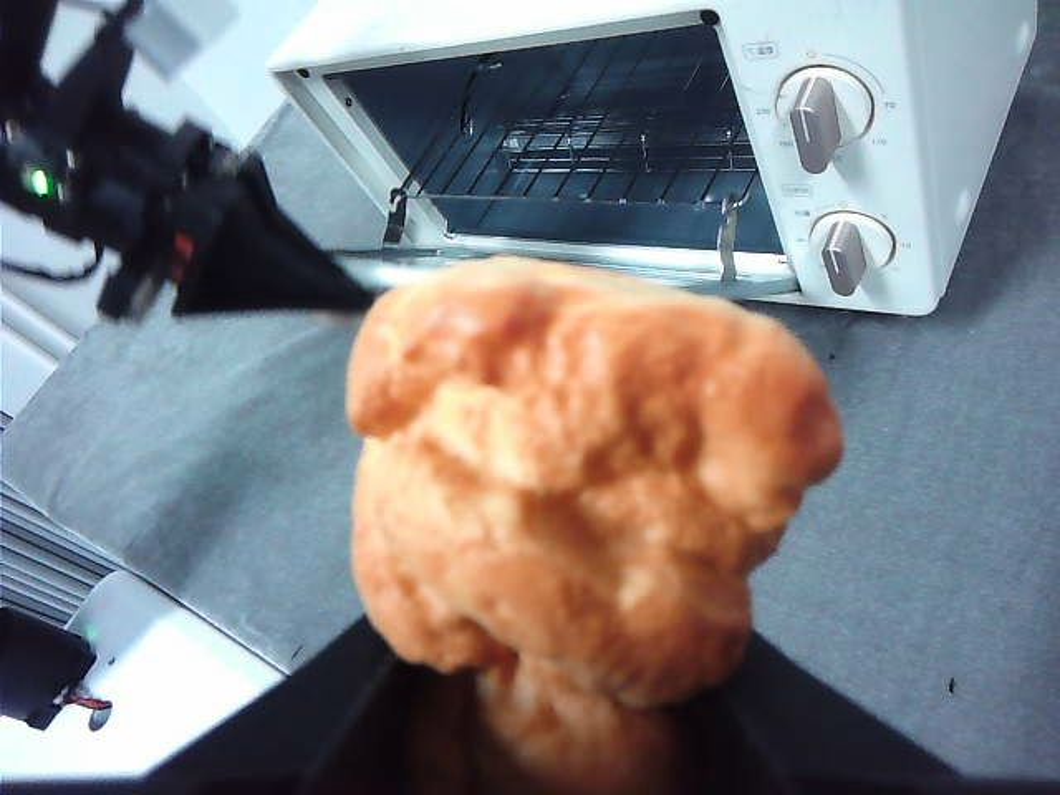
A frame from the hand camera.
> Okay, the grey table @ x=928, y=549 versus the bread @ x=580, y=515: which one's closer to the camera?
the bread
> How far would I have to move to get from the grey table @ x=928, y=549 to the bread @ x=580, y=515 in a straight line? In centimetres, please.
around 31.0 cm
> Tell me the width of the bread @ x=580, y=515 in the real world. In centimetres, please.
around 4.5 cm
